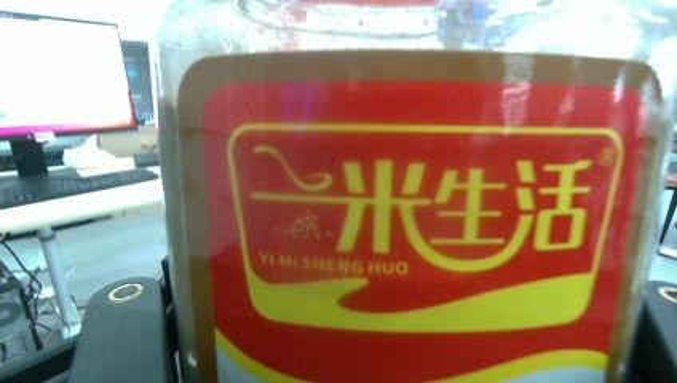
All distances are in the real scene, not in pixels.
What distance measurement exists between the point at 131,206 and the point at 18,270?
0.608 meters

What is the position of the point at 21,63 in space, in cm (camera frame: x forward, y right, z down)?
(101.4, -93.4, -38.0)

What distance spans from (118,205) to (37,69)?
1.637 feet

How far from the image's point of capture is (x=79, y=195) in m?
1.039

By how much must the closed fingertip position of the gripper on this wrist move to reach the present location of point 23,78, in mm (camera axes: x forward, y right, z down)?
(910, -948, -344)

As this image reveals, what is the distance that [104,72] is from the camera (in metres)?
1.150

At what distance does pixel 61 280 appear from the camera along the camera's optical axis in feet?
4.204

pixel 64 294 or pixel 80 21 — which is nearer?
pixel 80 21

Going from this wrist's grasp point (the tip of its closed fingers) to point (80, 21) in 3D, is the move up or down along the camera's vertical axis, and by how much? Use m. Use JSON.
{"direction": "up", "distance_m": 0.545}

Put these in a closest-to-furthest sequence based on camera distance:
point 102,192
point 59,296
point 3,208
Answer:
1. point 3,208
2. point 102,192
3. point 59,296

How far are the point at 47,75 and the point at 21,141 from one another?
255 mm

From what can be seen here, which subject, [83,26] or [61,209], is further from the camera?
[83,26]

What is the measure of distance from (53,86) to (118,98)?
177 millimetres

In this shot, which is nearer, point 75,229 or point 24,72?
point 24,72

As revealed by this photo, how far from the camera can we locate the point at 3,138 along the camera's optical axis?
3.397ft

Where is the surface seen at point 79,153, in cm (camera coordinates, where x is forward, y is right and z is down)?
(128.5, -97.2, -14.2)

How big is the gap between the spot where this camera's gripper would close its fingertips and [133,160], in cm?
154.0

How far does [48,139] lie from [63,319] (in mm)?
707

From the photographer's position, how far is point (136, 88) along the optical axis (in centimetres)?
128.2

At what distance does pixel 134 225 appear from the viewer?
147.2cm

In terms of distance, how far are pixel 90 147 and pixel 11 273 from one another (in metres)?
0.496

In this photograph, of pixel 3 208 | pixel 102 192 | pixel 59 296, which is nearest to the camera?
pixel 3 208

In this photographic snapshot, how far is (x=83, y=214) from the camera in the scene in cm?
93.2

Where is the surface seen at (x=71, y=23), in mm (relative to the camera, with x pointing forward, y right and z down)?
(1069, -833, -525)

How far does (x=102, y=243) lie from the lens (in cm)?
139.2

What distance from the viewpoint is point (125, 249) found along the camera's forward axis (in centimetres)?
146.0
